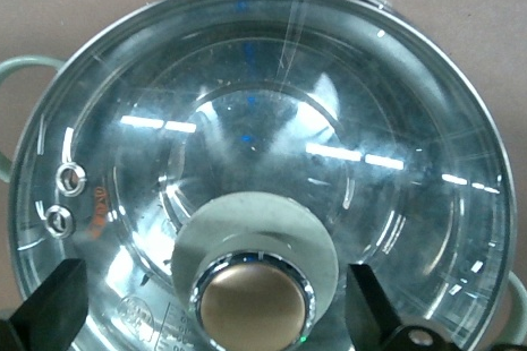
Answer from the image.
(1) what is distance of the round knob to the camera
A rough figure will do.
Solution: 15 cm.
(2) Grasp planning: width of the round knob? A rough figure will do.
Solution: 4 cm.
